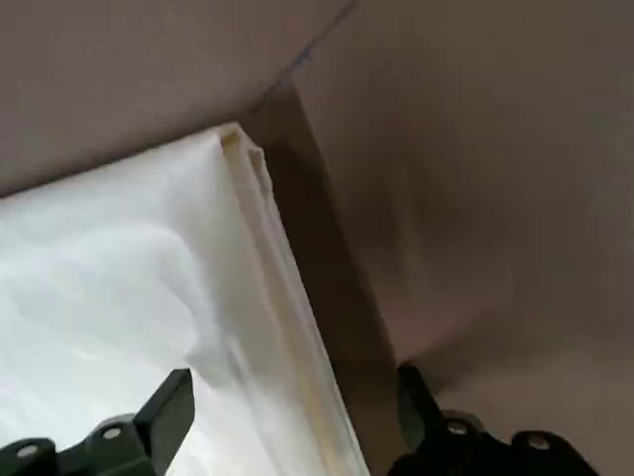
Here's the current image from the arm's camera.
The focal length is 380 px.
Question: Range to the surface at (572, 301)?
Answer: Approximately 4.5 in.

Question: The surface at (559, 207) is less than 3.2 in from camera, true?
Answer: no

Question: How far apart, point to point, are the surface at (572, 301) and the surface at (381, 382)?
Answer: Straight line: 2.8 in.

